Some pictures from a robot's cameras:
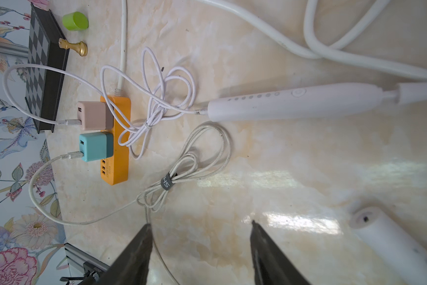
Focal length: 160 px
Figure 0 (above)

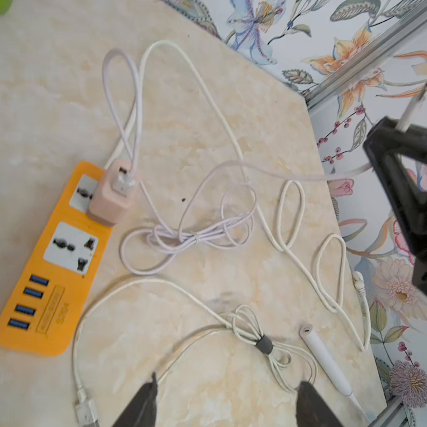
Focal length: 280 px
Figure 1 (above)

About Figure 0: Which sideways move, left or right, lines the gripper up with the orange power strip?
Left.
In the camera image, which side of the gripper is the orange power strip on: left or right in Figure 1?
Left.
